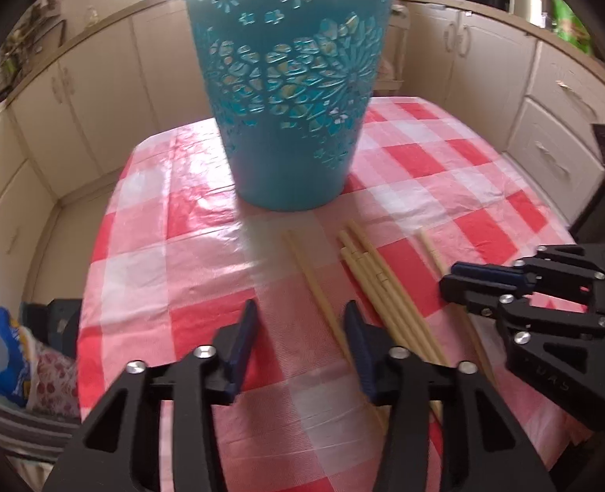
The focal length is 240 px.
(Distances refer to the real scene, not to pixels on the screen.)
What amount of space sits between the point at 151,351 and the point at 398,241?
17.4 cm

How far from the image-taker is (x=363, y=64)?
3.73 inches

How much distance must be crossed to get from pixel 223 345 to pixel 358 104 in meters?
0.141

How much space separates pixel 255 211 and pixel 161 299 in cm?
9.1

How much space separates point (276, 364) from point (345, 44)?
158 millimetres

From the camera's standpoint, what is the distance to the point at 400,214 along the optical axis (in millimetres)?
176

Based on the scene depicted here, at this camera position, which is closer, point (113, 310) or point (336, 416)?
point (336, 416)

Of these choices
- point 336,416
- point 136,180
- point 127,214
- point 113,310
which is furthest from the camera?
point 136,180

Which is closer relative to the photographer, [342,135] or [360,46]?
[360,46]

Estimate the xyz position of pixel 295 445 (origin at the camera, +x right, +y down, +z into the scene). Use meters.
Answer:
(-0.003, 0.094, 0.084)

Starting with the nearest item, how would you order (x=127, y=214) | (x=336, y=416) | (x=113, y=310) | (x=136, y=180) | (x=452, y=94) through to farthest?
1. (x=336, y=416)
2. (x=113, y=310)
3. (x=127, y=214)
4. (x=136, y=180)
5. (x=452, y=94)

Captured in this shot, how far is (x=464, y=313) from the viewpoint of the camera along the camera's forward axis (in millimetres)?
125

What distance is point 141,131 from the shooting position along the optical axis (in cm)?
77.4

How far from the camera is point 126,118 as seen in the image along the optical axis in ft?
2.273

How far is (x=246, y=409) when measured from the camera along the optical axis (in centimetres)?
9.5

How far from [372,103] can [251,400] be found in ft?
1.261

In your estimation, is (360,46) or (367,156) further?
(367,156)

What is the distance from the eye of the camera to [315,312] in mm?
129

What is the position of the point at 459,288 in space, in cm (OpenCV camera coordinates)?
(9.3, 2.5, 11.9)

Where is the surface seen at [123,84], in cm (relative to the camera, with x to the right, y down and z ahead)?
(-69.4, -62.9, 57.7)

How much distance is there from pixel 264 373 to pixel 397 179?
18.9cm

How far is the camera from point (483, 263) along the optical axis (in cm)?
14.8

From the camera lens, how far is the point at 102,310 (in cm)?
11.8
